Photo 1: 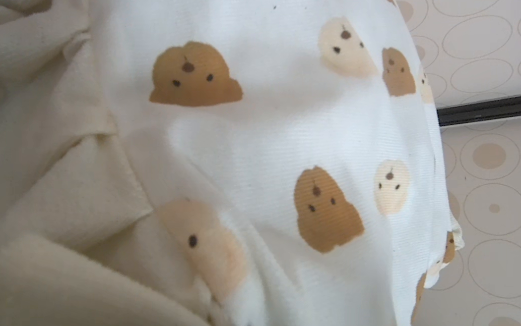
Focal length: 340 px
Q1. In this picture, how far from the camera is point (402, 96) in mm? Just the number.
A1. 206

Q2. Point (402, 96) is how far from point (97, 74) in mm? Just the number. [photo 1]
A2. 167

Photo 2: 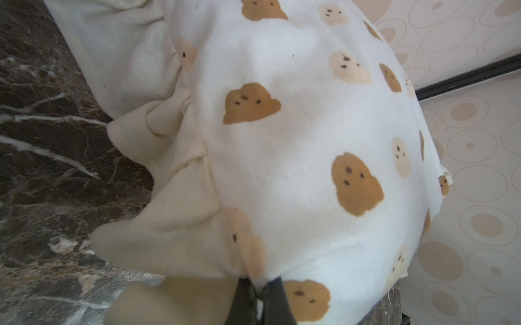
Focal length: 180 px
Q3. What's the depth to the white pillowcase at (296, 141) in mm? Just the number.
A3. 97

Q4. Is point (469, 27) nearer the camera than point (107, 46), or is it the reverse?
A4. point (107, 46)

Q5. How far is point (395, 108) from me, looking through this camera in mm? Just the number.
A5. 167

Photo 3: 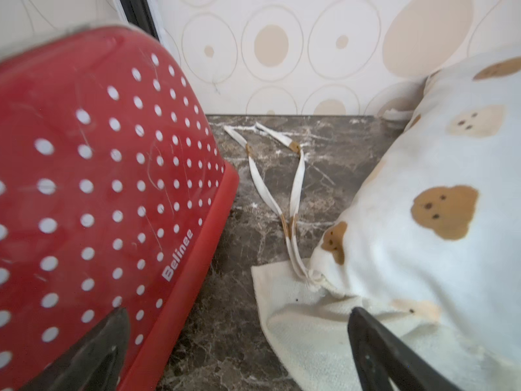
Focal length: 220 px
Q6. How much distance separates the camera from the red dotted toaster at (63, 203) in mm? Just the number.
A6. 97

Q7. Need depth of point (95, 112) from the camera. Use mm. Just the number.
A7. 110

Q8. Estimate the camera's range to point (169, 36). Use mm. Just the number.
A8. 371

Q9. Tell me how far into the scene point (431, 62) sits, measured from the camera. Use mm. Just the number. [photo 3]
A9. 363

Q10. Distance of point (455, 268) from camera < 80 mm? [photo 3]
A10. no

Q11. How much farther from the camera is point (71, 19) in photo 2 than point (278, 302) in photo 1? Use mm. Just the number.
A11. 59

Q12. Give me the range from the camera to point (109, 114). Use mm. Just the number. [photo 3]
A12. 117

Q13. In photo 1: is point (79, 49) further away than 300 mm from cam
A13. no

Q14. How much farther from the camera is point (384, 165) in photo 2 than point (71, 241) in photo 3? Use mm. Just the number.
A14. 25

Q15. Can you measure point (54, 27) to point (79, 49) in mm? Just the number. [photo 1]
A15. 14

